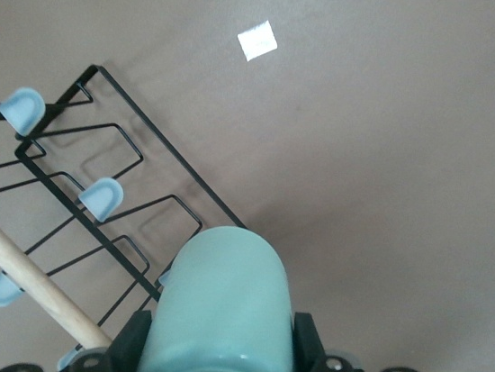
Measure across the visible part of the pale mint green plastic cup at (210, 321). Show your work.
Physical span: about 5.2 cm
Edge pixels: (154, 321), (291, 321)
Span in the image = 291 - 154 = 137 px
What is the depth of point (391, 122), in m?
0.321
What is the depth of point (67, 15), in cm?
32.3
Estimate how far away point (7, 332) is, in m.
0.431
